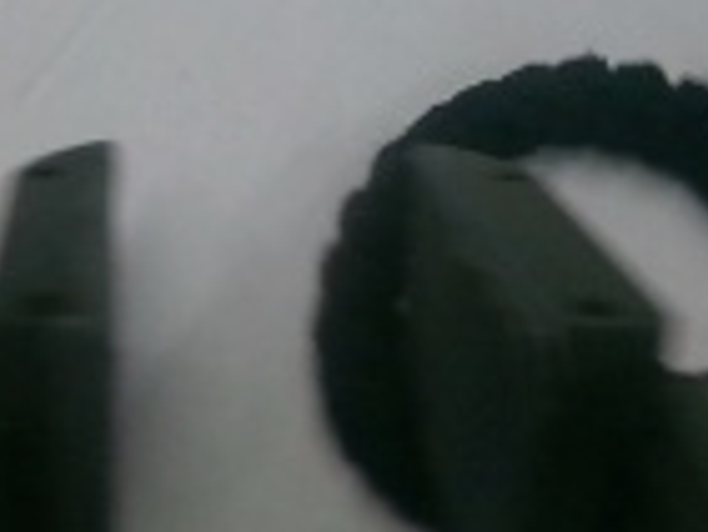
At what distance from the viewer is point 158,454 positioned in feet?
0.332

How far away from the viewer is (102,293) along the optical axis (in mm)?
81

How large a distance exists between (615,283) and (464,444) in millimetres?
17

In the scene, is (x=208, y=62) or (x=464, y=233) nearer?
(x=464, y=233)

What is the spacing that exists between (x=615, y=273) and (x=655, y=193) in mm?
47

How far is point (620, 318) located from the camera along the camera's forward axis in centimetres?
7.5

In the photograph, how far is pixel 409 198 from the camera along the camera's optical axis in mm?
104

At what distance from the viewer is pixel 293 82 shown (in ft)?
0.404

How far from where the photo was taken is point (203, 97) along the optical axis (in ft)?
0.393

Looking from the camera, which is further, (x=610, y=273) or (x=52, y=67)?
(x=52, y=67)

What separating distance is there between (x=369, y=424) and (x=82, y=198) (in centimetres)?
3.5

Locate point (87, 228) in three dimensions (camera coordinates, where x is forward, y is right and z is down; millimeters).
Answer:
(90, -22, -3)

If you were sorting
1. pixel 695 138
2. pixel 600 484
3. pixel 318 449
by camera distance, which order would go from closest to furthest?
pixel 600 484 → pixel 318 449 → pixel 695 138

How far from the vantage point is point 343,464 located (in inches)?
4.12

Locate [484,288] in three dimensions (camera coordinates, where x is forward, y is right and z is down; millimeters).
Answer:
(82, 9, 2)

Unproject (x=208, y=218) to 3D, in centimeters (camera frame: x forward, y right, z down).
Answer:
(11.3, -1.5, -0.5)

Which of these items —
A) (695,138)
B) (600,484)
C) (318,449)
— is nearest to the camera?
(600,484)

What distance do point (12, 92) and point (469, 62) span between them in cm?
5.2

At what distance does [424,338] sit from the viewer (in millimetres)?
96

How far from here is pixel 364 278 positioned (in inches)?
4.32

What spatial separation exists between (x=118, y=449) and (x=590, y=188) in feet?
0.188

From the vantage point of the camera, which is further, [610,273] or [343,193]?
[343,193]
